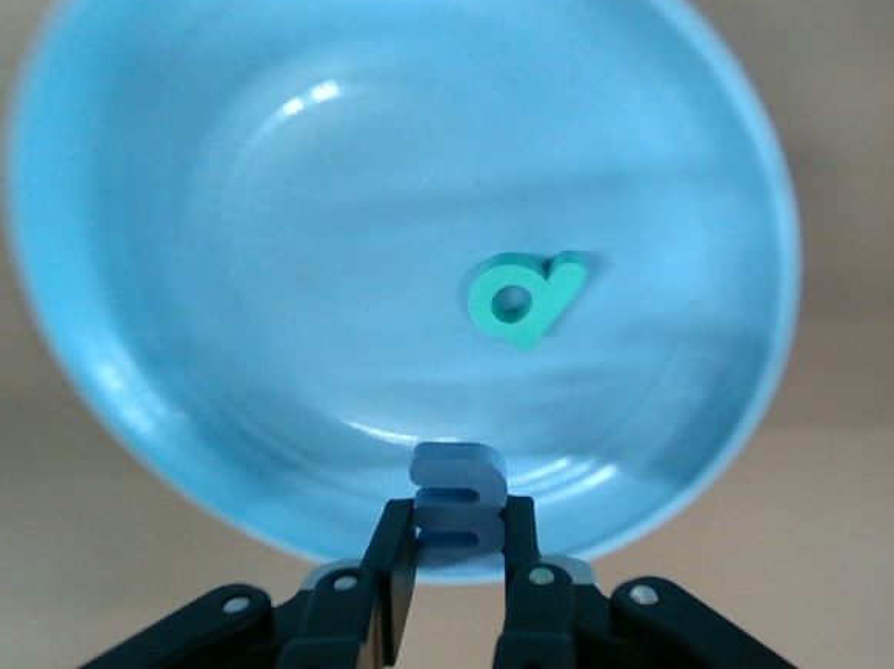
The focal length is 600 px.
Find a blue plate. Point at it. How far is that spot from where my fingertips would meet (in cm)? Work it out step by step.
Where the fingertips would meet: pixel (459, 531), depth ≈ 16.4 cm
Blue plate: pixel (282, 134), depth ≈ 15.4 cm
Ahead = object depth - fingertip depth = 15.4 - 16.4 = -1.0 cm
Right of the fingertips ≈ -4.6 cm
Down from the fingertips ≈ -10.7 cm
Straight-line distance = √(ahead² + right² + down²) = √((-1.0)² + (-4.6)² + (-10.7)²) = 11.7 cm
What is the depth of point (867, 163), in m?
0.151
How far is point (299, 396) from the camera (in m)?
0.197
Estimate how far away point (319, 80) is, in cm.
14.7
